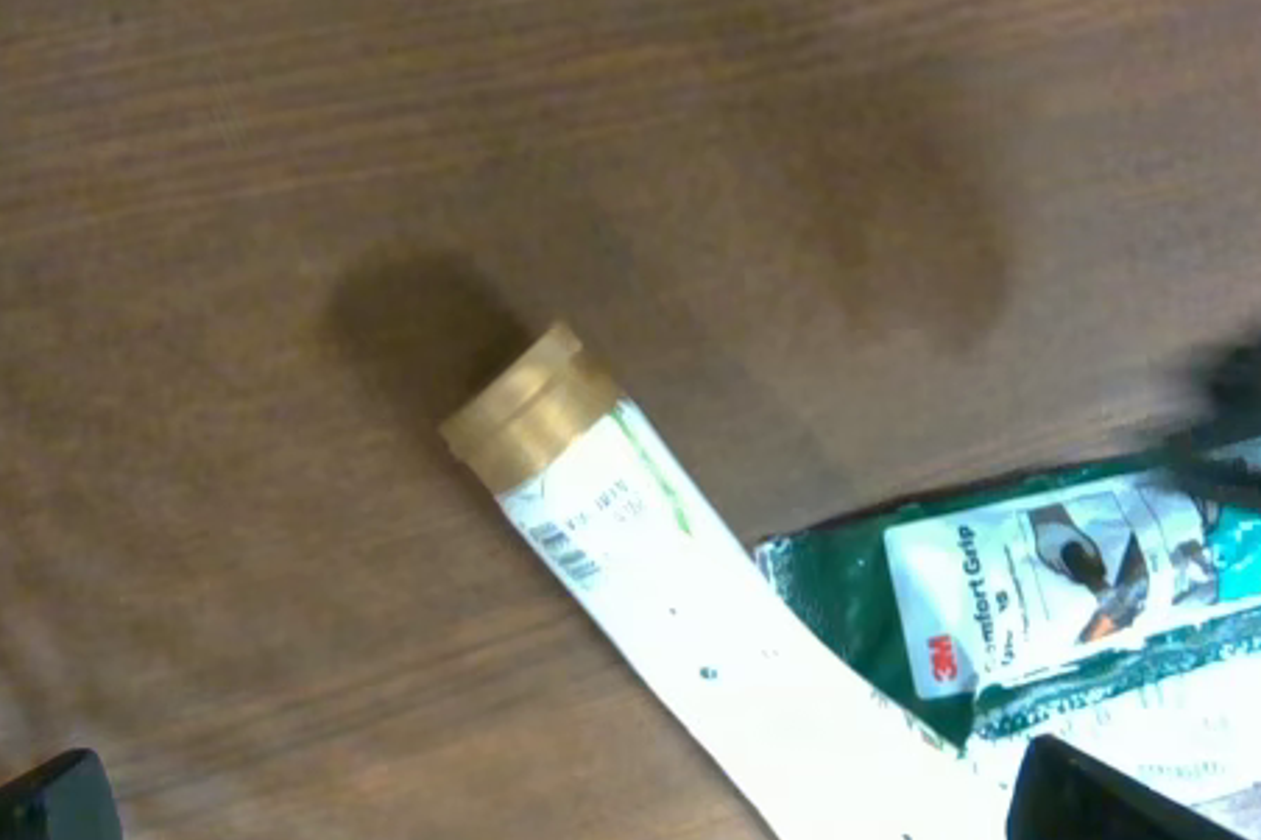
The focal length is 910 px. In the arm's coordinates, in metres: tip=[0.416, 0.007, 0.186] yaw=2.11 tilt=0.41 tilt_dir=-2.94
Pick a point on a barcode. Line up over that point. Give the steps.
Barcode: at (570, 559)
Going straight down, the gripper lands at: (481, 538)
Gap right in the image ≈ 0.023 m
Gap up in the image ≈ 0.000 m
Image right, in the arm's axes = (cos(yaw), sin(yaw)) = (cos(2.11), sin(2.11)) = (-0.513, 0.858)
Image up, in the arm's axes = (-sin(yaw), cos(yaw)) = (-0.858, -0.513)
Move = gap right * image right + gap up * image up = 0.023 * (-0.513, 0.858) + 0.000 * (-0.858, -0.513) = (-0.012, 0.020) m
Goal = tip + move = (0.416, 0.007) + (-0.012, 0.020) = (0.404, 0.027) m
Distance to move = sqrt((-0.012)^2 + 0.020^2) = 0.023 m
Lined up before moving (within 0.02 m)? 0.023 >= 0.02, so no
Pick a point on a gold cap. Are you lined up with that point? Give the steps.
Gold cap: at (550, 394)
Going straight down, the gripper lands at: (481, 538)
Gap right in the image ≈ 0.016 m
Gap up in the image ≈ 0.045 m
Image right, in the arm's axes = (cos(yaw), sin(yaw)) = (cos(2.11), sin(2.11)) = (-0.513, 0.858)
Image up, in the arm's axes = (-sin(yaw), cos(yaw)) = (-0.858, -0.513)
Move = gap right * image right + gap up * image up = 0.016 * (-0.513, 0.858) + 0.045 * (-0.858, -0.513) = (-0.047, -0.009) m
Goal = tip + move = (0.416, 0.007) + (-0.047, -0.009) = (0.369, -0.002) m
Distance to move = sqrt((-0.047)^2 + (-0.009)^2) = 0.048 m
Lined up (within 0.02 m)? 0.048 >= 0.02, so no
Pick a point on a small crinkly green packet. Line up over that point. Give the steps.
Small crinkly green packet: at (1108, 612)
Going straight down, the gripper lands at: (481, 538)
Gap right in the image ≈ 0.219 m
Gap up in the image ≈ -0.028 m
Image right, in the arm's axes = (cos(yaw), sin(yaw)) = (cos(2.11), sin(2.11)) = (-0.513, 0.858)
Image up, in the arm's axes = (-sin(yaw), cos(yaw)) = (-0.858, -0.513)
Move = gap right * image right + gap up * image up = 0.219 * (-0.513, 0.858) + (-0.028) * (-0.858, -0.513) = (-0.088, 0.202) m
Goal = tip + move = (0.416, 0.007) + (-0.088, 0.202) = (0.328, 0.209) m
Distance to move = sqrt((-0.088)^2 + 0.202^2) = 0.220 m
Lined up before moving (within 0.02 m)? 0.220 >= 0.02, so no
